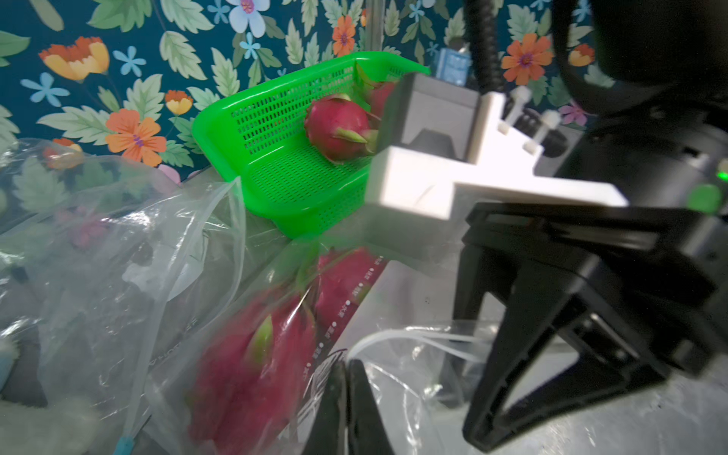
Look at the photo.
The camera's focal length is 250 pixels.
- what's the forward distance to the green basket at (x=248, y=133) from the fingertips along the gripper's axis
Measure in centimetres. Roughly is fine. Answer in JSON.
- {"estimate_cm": 38}
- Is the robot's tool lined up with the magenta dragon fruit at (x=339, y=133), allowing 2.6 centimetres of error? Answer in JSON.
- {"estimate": false}
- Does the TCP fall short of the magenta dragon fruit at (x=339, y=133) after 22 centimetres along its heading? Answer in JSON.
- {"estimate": true}
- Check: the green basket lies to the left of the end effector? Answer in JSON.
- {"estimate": true}
